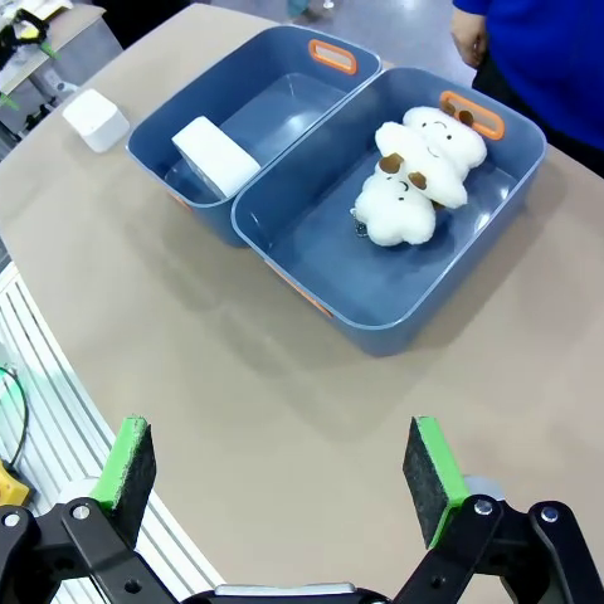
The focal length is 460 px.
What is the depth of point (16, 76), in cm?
130.2
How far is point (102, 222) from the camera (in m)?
0.602
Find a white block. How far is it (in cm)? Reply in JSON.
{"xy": [222, 164], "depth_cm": 46.0}
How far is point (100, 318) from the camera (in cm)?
53.4
